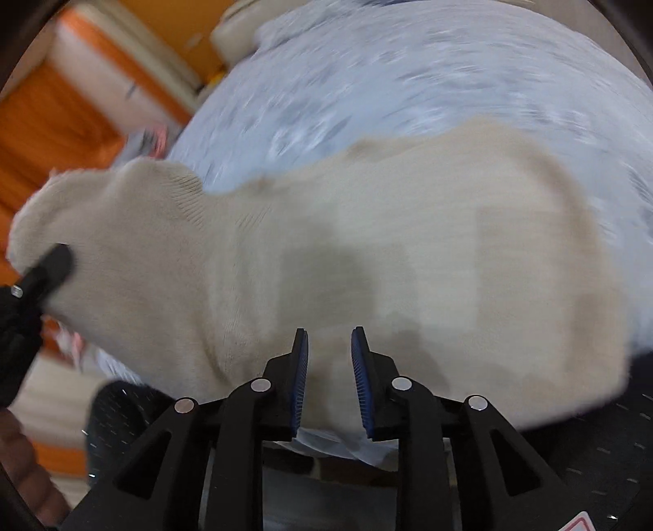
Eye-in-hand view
1. camera distance: the cream knitted sweater at (367, 253) less than the point at (483, 368)? If it isn't there, say "None".
No.
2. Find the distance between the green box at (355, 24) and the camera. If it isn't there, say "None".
None
3. Which has more distance from the camera: the point at (348, 124) or the point at (250, 86)?
The point at (250, 86).
4. does the point at (309, 141) sit further than 20 centimeters away from the lens
Yes.
